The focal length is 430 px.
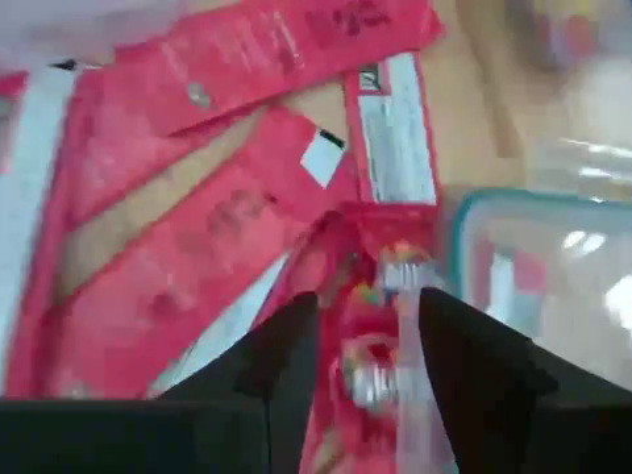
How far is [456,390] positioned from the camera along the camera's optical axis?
83 mm

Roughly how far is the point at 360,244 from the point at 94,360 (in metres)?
0.106

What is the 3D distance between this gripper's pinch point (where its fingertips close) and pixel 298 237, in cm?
7.0

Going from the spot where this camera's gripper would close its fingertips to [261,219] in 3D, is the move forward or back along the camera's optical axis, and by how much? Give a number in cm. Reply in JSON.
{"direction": "forward", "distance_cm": 6.0}

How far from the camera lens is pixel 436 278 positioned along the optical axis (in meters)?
0.184

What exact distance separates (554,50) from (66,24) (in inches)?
9.35

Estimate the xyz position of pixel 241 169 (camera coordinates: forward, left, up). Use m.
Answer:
(0.170, 0.029, 0.027)

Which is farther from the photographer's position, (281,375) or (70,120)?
(70,120)

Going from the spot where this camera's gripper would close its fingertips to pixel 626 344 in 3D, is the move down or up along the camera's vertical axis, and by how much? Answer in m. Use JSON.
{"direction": "down", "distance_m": 0.041}

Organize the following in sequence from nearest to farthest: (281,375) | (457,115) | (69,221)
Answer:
(281,375)
(69,221)
(457,115)

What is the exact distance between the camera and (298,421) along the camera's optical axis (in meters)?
0.075

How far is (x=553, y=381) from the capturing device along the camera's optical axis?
0.060 meters

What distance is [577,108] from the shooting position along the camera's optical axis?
0.236 m

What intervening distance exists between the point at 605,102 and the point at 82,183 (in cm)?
27.7

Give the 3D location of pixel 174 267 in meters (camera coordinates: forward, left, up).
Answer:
(0.158, 0.051, -0.011)

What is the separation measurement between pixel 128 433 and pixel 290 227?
0.138m

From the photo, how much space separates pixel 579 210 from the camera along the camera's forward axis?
0.225 meters

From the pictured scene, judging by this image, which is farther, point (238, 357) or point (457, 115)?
point (457, 115)

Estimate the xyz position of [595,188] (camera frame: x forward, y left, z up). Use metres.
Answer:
(0.234, -0.160, 0.027)

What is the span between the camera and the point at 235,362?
0.220ft

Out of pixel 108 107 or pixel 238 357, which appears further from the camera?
pixel 108 107

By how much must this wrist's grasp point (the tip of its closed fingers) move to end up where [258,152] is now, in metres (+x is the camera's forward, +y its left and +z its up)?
(0.064, 0.039, 0.053)

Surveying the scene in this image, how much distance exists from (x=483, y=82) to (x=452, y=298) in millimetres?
165

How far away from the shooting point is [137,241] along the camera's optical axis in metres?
0.157

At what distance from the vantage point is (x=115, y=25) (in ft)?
0.549

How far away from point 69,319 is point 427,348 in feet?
0.393

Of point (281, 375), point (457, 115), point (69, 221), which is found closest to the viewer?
point (281, 375)
